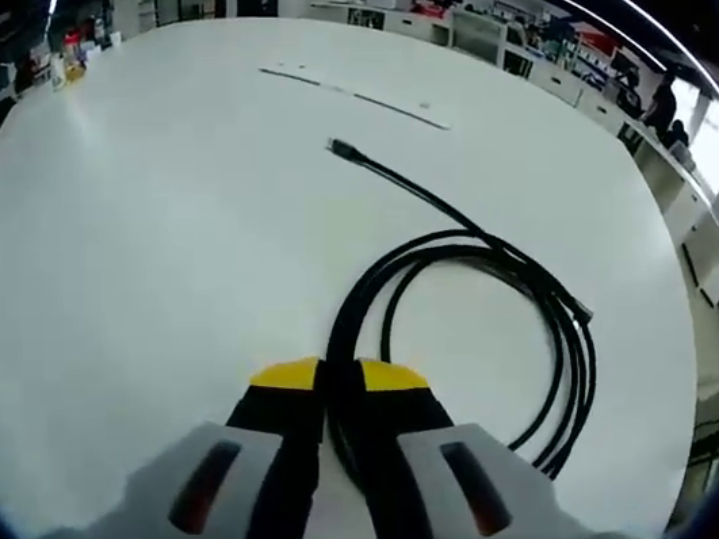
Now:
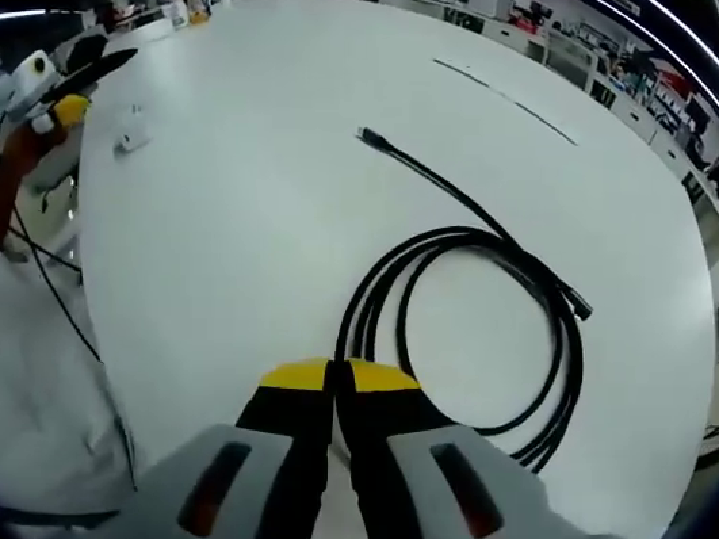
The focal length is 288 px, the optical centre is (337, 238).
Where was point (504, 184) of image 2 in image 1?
[254, 242]
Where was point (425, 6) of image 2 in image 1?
[327, 10]
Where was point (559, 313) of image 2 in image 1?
moved
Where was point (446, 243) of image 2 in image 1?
moved
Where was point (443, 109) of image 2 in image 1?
[222, 140]
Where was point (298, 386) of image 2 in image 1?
on the gripper
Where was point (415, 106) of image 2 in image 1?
[185, 149]
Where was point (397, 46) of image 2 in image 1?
[229, 66]
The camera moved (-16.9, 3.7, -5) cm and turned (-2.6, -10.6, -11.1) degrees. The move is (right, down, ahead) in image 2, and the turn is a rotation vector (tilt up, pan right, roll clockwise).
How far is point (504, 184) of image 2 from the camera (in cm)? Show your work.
Match in image 1: (254, 242)
Lens distortion: too large to triangulate
Estimated depth ≈ 22.7 cm
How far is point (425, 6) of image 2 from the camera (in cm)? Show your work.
Match in image 1: (327, 10)
Lens distortion: too large to triangulate
Estimated depth ≈ 208.6 cm
